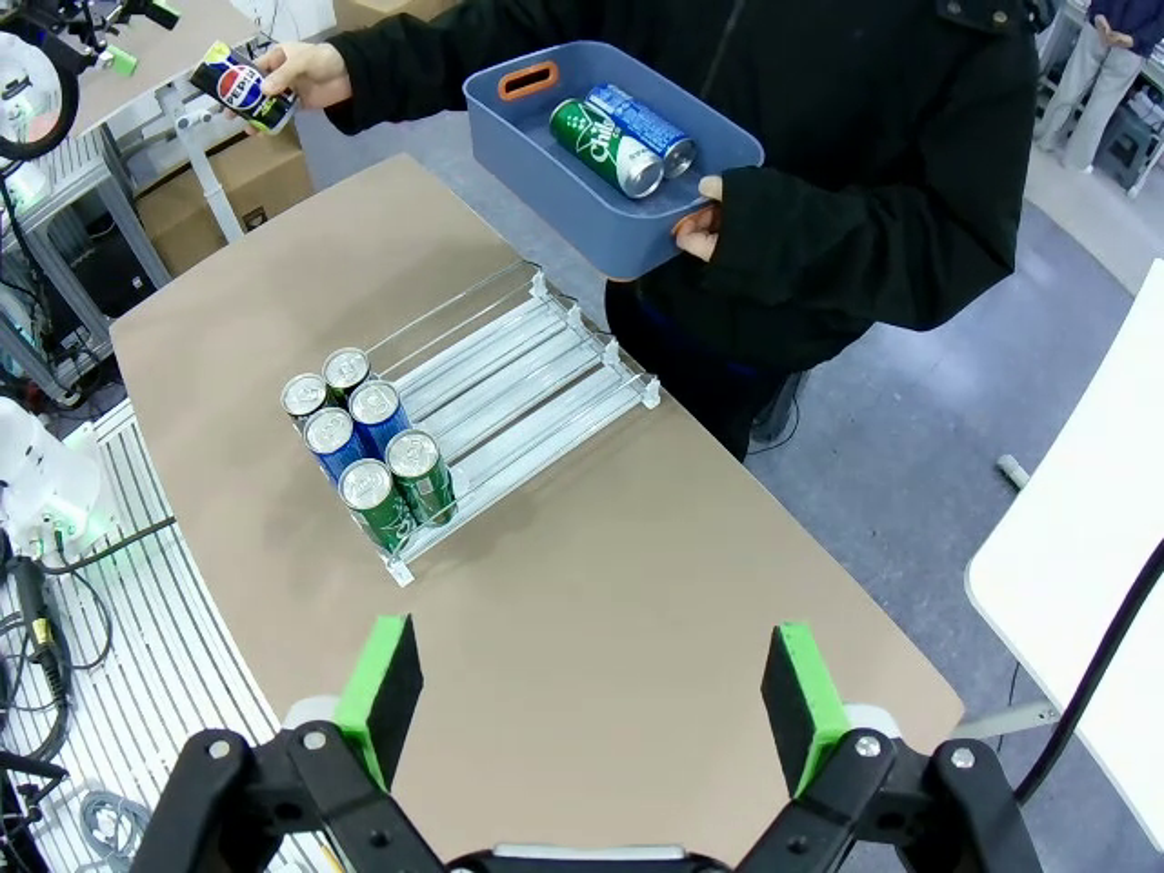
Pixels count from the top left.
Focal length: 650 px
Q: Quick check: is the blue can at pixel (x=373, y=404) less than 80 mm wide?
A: yes
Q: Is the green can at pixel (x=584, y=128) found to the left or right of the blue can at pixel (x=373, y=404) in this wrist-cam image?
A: right
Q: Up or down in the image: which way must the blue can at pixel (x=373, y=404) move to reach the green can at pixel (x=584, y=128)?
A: up
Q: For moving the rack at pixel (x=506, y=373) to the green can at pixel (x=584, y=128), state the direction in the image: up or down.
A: up
